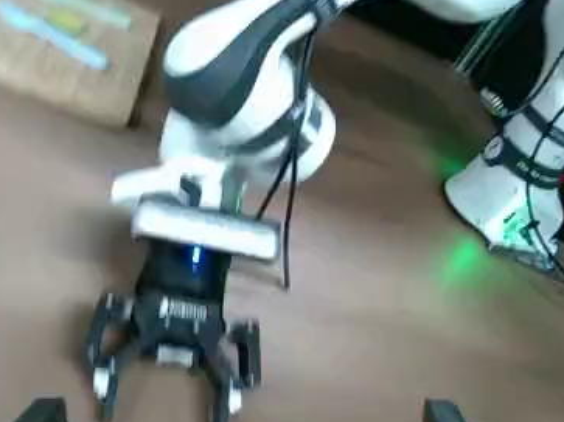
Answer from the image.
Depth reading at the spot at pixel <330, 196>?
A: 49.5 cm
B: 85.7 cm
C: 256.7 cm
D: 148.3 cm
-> B
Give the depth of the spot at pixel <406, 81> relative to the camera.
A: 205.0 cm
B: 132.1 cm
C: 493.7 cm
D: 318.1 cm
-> B
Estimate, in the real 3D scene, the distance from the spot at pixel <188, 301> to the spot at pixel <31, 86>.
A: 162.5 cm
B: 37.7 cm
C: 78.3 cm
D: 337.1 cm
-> B
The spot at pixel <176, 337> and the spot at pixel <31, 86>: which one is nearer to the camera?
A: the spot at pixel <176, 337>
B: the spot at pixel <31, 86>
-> A
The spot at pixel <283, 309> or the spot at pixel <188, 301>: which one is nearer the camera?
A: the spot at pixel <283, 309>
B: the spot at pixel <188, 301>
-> B
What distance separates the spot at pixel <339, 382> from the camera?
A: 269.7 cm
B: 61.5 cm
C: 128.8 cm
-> B
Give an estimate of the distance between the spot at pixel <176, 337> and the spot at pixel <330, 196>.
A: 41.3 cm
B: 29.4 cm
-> A
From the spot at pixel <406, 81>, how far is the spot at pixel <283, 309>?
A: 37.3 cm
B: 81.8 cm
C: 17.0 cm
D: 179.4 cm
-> B
